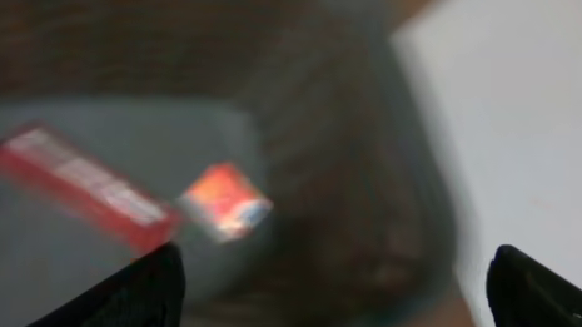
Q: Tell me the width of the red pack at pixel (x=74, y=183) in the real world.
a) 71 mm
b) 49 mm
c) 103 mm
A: b
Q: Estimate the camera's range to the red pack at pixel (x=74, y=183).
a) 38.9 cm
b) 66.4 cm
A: a
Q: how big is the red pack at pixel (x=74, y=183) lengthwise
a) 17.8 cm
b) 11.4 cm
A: a
